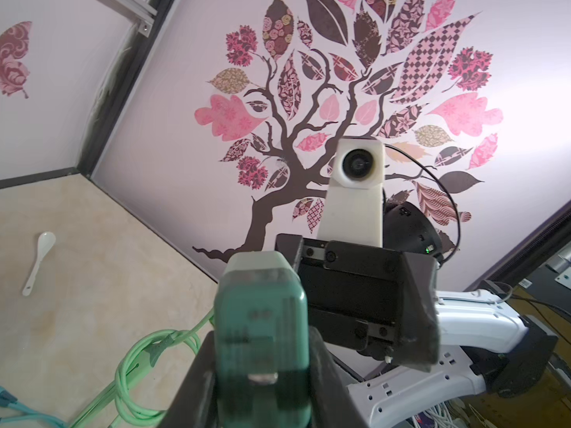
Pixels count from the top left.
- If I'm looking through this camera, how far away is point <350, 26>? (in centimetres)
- Roughly 57.8 centimetres
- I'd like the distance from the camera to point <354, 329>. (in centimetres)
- Roughly 19.0 centimetres
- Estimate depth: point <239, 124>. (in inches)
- Roughly 25.6 inches
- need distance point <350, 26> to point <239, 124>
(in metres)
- Roughly 0.326 metres
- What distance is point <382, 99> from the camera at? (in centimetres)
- Roughly 61.5 centimetres
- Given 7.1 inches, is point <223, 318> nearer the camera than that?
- Yes
